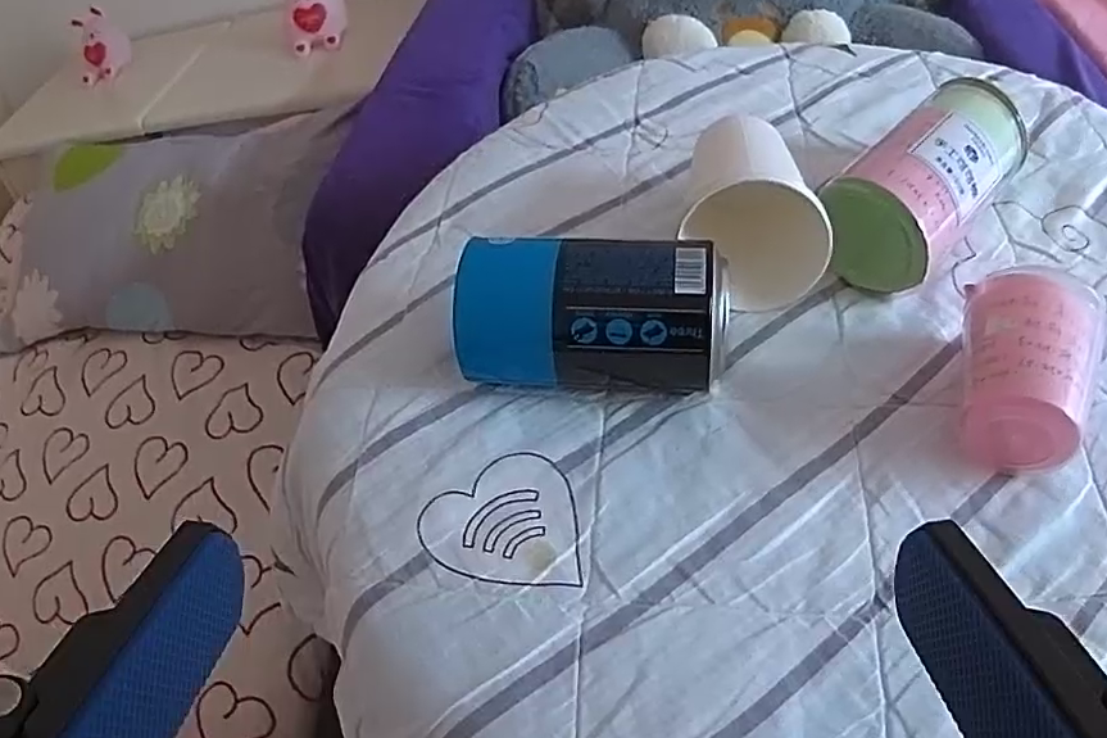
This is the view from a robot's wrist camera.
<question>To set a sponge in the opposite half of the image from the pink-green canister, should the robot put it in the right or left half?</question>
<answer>left</answer>
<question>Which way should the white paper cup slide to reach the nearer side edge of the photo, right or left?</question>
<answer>right</answer>
